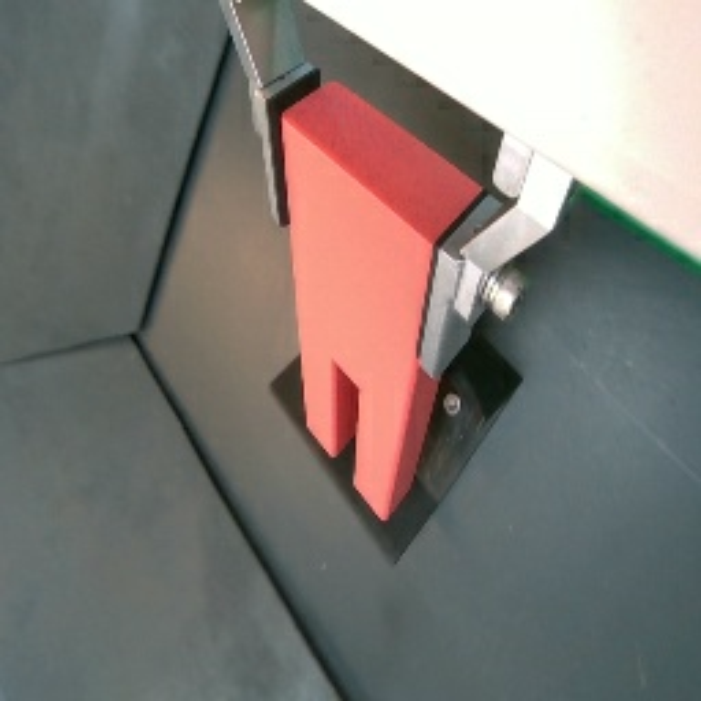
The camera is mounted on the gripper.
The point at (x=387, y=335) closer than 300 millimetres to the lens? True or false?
true

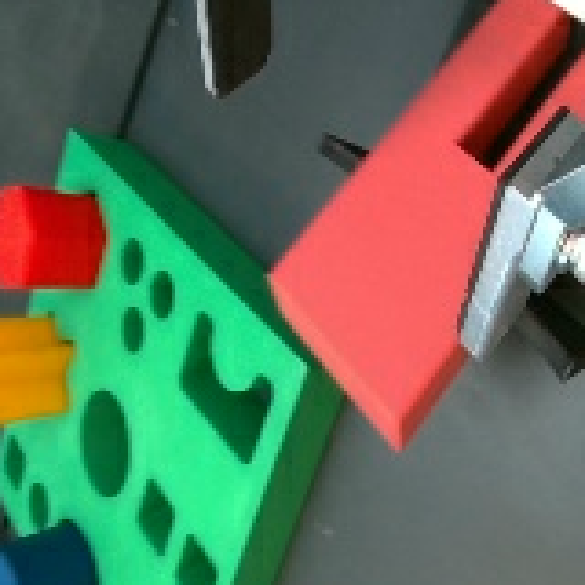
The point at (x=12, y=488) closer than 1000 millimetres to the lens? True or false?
true

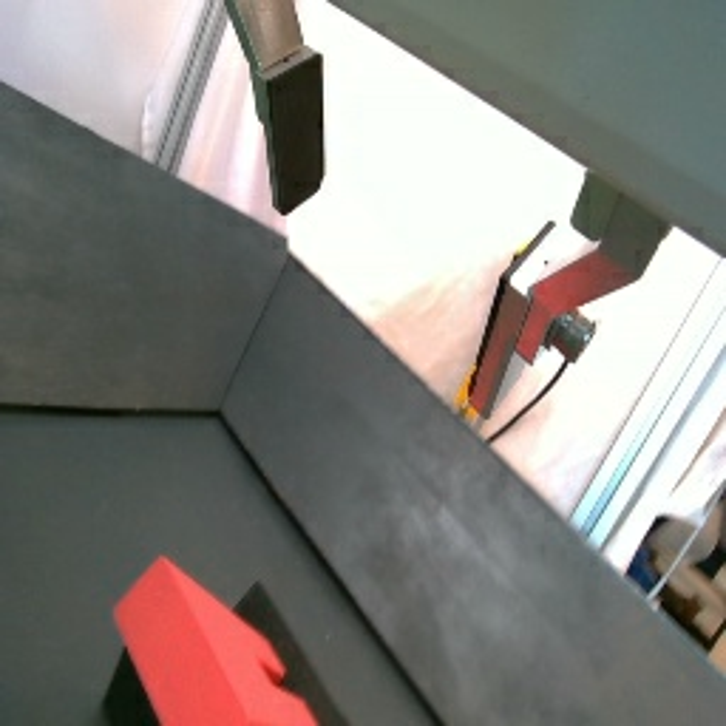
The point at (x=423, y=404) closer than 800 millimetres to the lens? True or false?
true

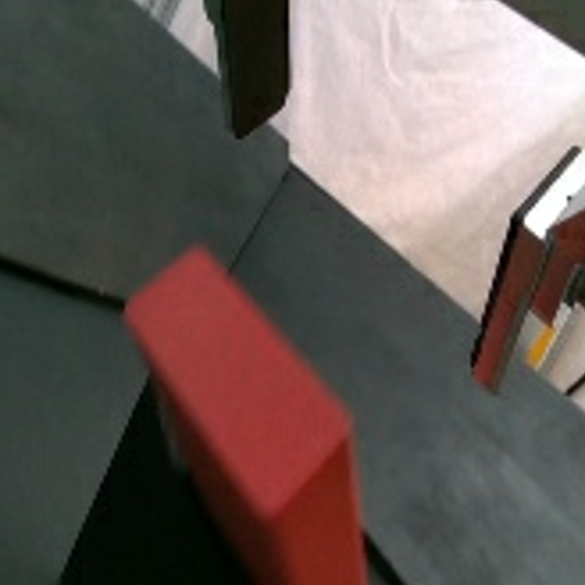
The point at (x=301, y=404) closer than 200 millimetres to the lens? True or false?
true

